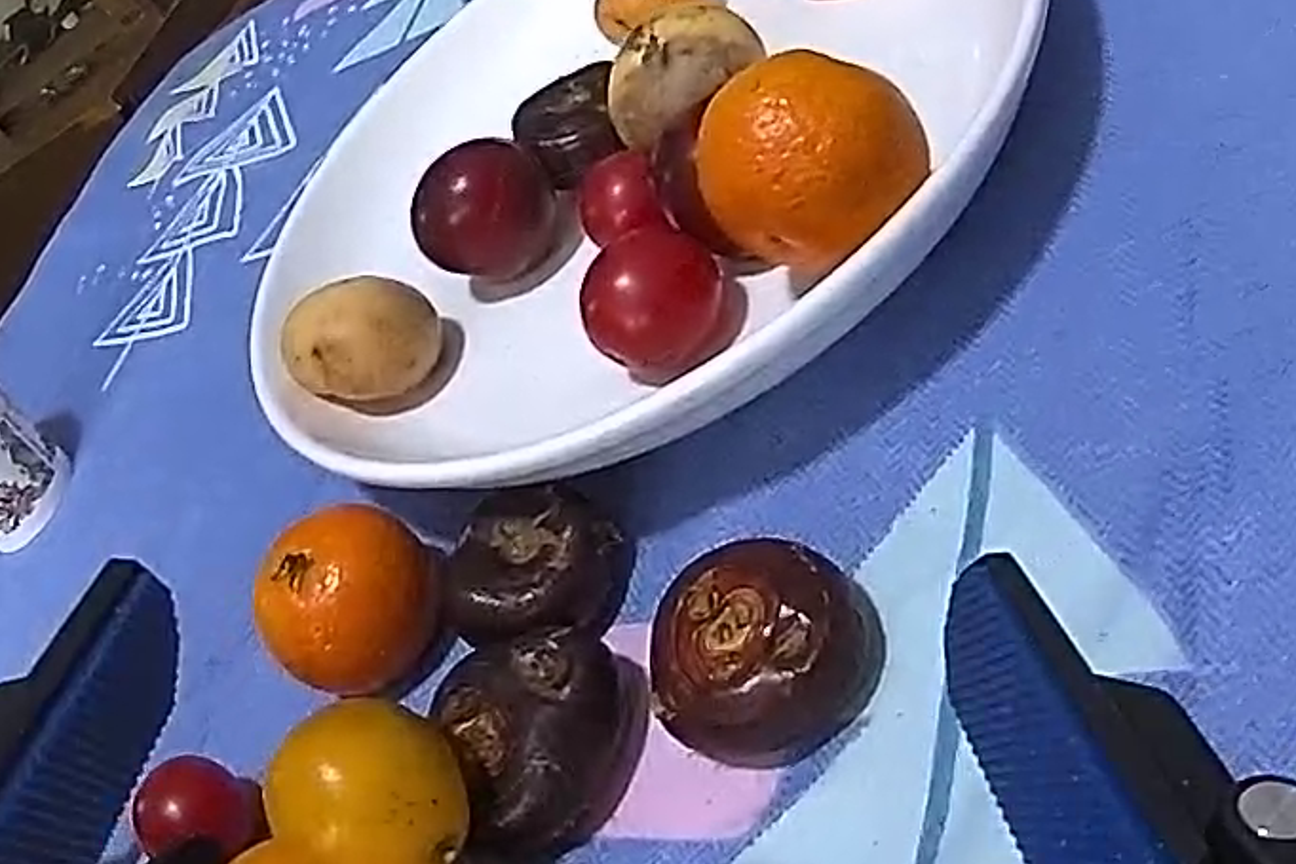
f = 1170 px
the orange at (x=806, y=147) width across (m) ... 0.045
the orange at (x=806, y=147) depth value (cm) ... 21.9
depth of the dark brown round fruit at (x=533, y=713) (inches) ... 8.3
